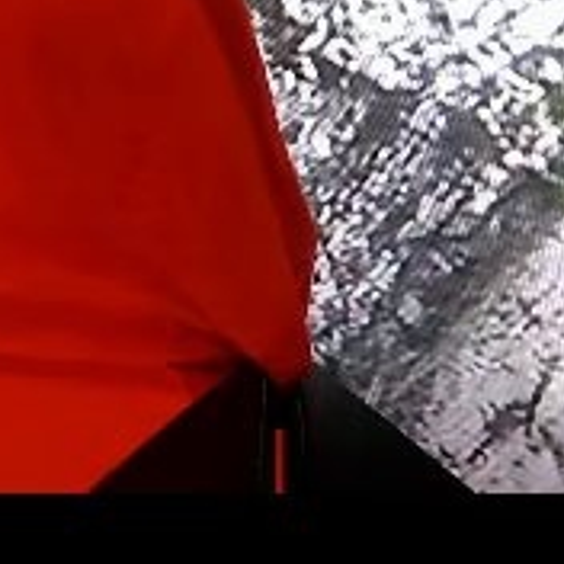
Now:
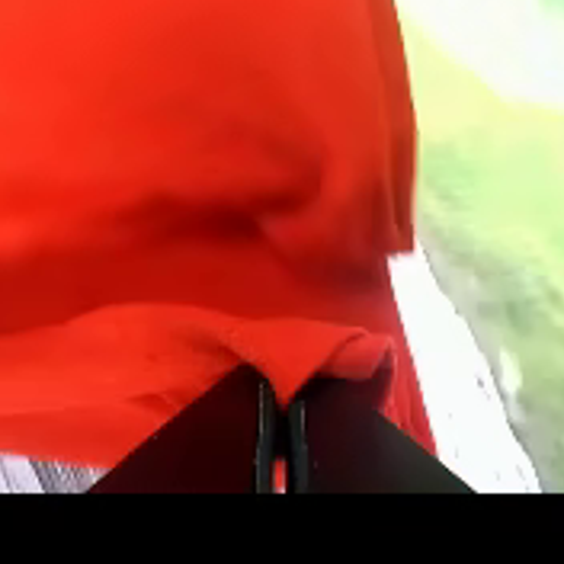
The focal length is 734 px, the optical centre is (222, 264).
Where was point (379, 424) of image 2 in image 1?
on the gripper
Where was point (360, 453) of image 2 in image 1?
on the gripper
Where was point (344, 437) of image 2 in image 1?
on the gripper
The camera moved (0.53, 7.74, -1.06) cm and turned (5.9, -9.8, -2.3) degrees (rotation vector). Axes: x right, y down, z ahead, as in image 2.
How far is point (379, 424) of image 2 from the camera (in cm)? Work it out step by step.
Same point in image 1: it moves with the camera, so can't triangulate
Depth by eye ~ 12.2 cm
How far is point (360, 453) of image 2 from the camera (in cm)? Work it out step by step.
Same point in image 1: it moves with the camera, so can't triangulate
Depth by eye ~ 11.1 cm
